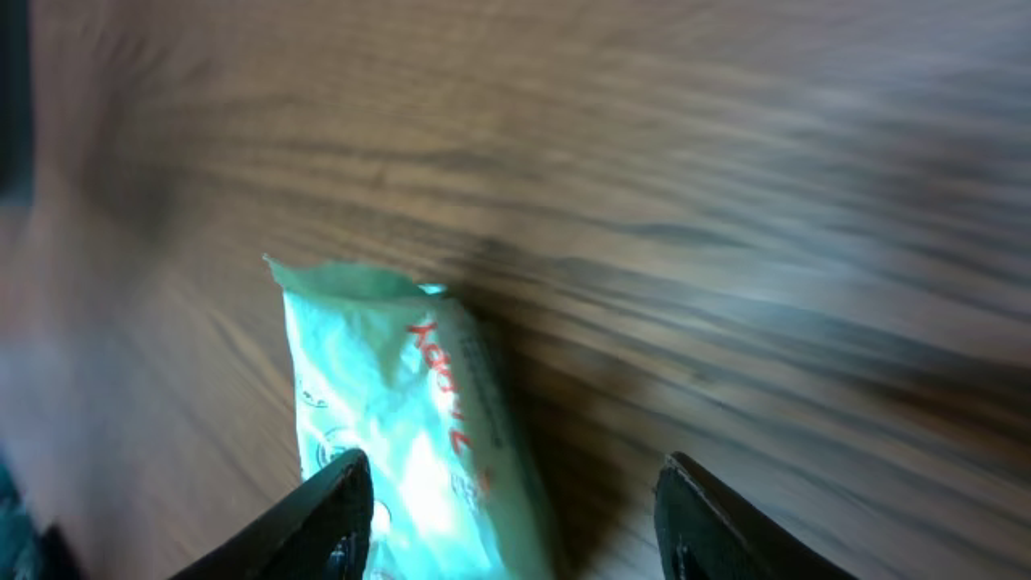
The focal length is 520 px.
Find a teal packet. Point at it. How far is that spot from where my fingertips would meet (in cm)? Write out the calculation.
Where the fingertips would meet: pixel (509, 479), depth ≈ 9.5 cm
Teal packet: pixel (395, 381), depth ≈ 13.1 cm
Ahead = object depth − fingertip depth = 13.1 − 9.5 = 3.6 cm
Right of the fingertips ≈ -2.9 cm
Down from the fingertips ≈ -1.1 cm
Straight-line distance = √(ahead² + right² + down²) = √(3.6² + (-2.9)² + (-1.1)²) = 4.8 cm
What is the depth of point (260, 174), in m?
0.238
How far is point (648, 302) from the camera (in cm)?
13.4
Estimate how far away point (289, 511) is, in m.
0.070
